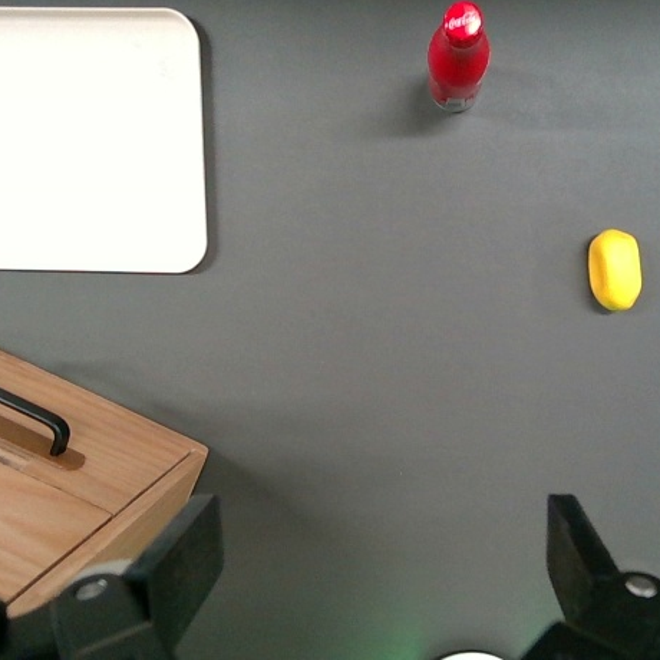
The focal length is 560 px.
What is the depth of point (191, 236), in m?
0.585
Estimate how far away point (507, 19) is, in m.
0.547
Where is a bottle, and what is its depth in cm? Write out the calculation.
Position in the image: (458, 49)
Edge pixels: (428, 55), (488, 55)
Span in pixels = 488 − 428 = 60 px
Real span ≈ 4.7 cm
Distance from the camera = focal length × real span ÷ span in pixels = 560 × 4.7 ÷ 60 = 43.9 cm
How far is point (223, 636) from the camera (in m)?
0.657
